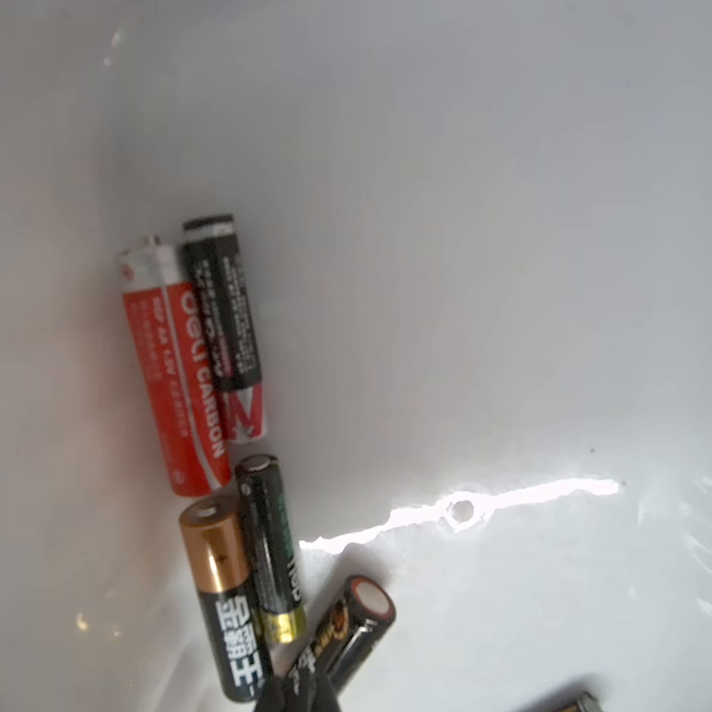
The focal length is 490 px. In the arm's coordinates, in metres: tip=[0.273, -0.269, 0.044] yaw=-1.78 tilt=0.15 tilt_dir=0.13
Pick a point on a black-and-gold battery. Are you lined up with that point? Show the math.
Black-and-gold battery: at (256, 471)
Spot straight below the gripper: (303, 617)
Gap right in the picture ≈ -0.011 m
Gap up in the picture ≈ 0.036 m
Picture right, in the arm's axes = (cos(yaw), sin(yaw)) = (cos(-1.78), sin(-1.78)) = (-0.208, -0.978)
Picture up, in the arm's axes = (-sin(yaw), cos(yaw)) = (0.978, -0.208)
Move = gap right * picture right + gap up * picture up = -0.011 * (-0.208, -0.978) + 0.036 * (0.978, -0.208) = (0.037, 0.003) m
Target = tip + move = (0.273, -0.269) + (0.037, 0.003) = (0.310, -0.266) m
Distance to move = sqrt(0.037^2 + 0.003^2) = 0.037 m
Lined up (within 0.02 m)? 0.037 >= 0.02, so no
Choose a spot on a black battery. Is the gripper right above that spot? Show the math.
Black battery: at (357, 619)
Spot straight below the gripper: (303, 617)
Gap right in the picture ≈ 0.012 m
Gap up in the picture ≈ 0.000 m
Picture right, in the arm's axes = (cos(yaw), sin(yaw)) = (cos(-1.78), sin(-1.78)) = (-0.208, -0.978)
Picture up, in the arm's axes = (-sin(yaw), cos(yaw)) = (0.978, -0.208)
Move = gap right * picture right + gap up * picture up = 0.012 * (-0.208, -0.978) + 0.000 * (0.978, -0.208) = (-0.002, -0.012) m
Target = tip + move = (0.273, -0.269) + (-0.002, -0.012) = (0.271, -0.281) m
Distance to move = sqrt((-0.002)^2 + (-0.012)^2) = 0.012 m
Lined up (within 0.02 m)? 0.012 < 0.02, so yes
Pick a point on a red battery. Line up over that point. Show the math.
Red battery: at (159, 296)
Spot straight below the gripper: (303, 617)
Gap right in the picture ≈ -0.027 m
Gap up in the picture ≈ 0.071 m
Picture right, in the arm's axes = (cos(yaw), sin(yaw)) = (cos(-1.78), sin(-1.78)) = (-0.208, -0.978)
Picture up, in the arm's axes = (-sin(yaw), cos(yaw)) = (0.978, -0.208)
Move = gap right * picture right + gap up * picture up = -0.027 * (-0.208, -0.978) + 0.071 * (0.978, -0.208) = (0.075, 0.012) m
Target = tip + move = (0.273, -0.269) + (0.075, 0.012) = (0.348, -0.257) m
Distance to move = sqrt(0.075^2 + 0.012^2) = 0.076 m
Lined up already (within 0.02 m)? 0.076 >= 0.02, so no
